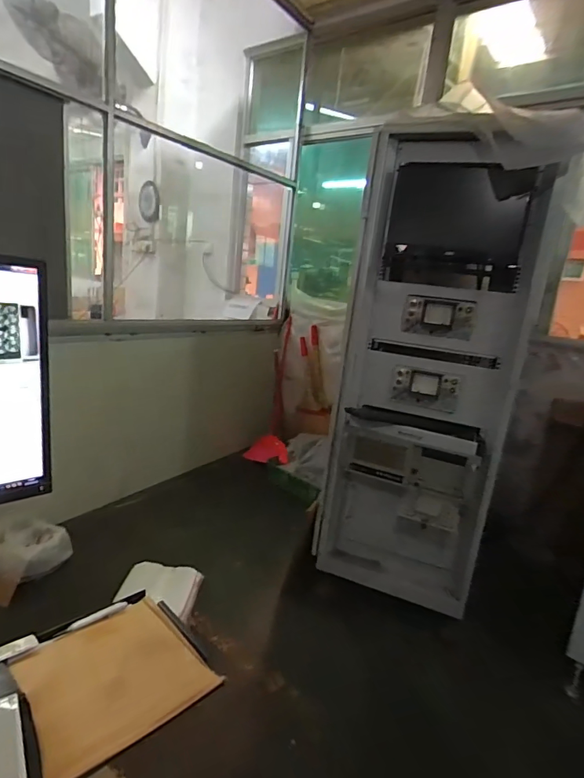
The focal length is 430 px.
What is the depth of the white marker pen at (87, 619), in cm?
64.0
